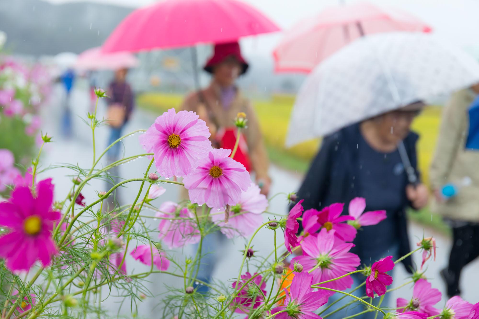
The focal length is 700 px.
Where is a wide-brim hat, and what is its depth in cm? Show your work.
Location: (225, 54)
Opposite edges: (206, 62), (240, 53)
Size in pixels = sqrt((240 - 206)**2 + (62 - 53)**2) = 35 px
True size ~ 23.4 cm
Depth = focal length * true size / size in pixels = 700 * 23.4 / 35 = 468.0 cm
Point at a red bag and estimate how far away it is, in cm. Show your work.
Location: (230, 143)
Opposite edges: (220, 128), (250, 168)
Size in pixels = sqrt((250 - 220)**2 + (168 - 128)**2) = 50 px
True size ~ 29.3 cm
Depth = focal length * true size / size in pixels = 700 * 29.3 / 50 = 410.2 cm
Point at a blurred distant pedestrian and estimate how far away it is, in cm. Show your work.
Location: (225, 130)
Opposite edges: (206, 289), (229, 44)
Size in pixels = sqrt((229 - 206)**2 + (289 - 44)**2) = 246 px
True size ~ 158.6 cm
Depth = focal length * true size / size in pixels = 700 * 158.6 / 246 = 451.3 cm
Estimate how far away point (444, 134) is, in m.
4.80
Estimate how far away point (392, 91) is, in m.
4.02
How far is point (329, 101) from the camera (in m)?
4.21
